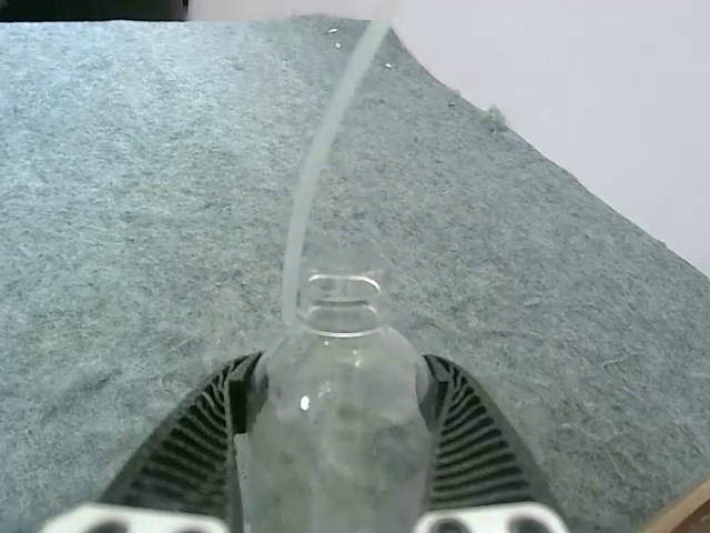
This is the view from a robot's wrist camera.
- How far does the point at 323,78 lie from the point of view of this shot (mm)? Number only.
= 456
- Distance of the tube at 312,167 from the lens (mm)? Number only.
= 369
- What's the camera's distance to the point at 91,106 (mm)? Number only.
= 359
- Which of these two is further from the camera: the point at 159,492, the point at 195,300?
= point at 195,300
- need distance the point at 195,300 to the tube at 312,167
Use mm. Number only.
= 146
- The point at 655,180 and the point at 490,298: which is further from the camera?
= point at 655,180
